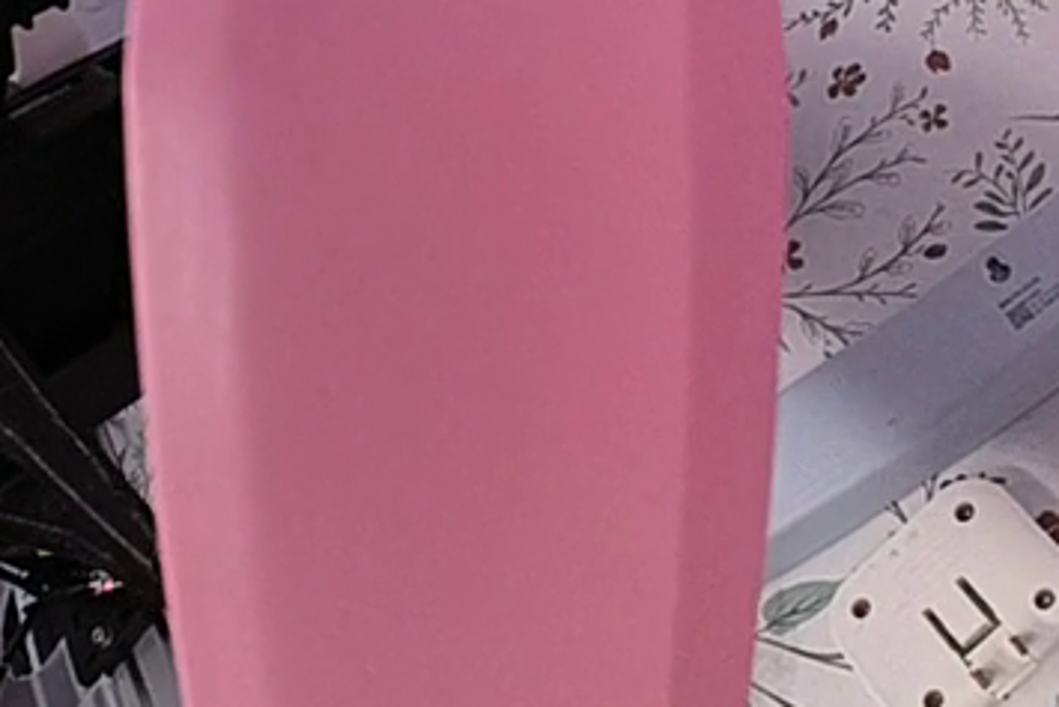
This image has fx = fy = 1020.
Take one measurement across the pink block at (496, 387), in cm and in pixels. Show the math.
Actual size ≈ 3.0 cm
Endpoints: (147, 387), (774, 387)
Apparent size = 774 - 147 = 627 px
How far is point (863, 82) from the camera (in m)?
0.373
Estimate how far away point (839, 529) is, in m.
0.279
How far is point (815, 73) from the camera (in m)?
0.392
